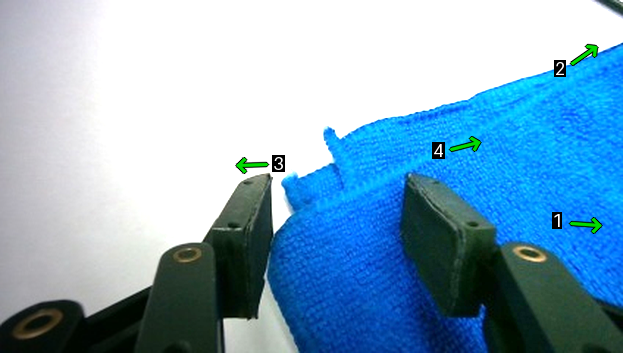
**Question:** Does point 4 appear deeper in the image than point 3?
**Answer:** no

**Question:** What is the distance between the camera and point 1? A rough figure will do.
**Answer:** It's about 9 cm away.

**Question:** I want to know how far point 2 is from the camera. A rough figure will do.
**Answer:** It's 15 cm away.

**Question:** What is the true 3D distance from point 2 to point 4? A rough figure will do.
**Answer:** Best guess: 11 cm.

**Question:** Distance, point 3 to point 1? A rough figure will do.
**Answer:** Best guess: 12 cm.

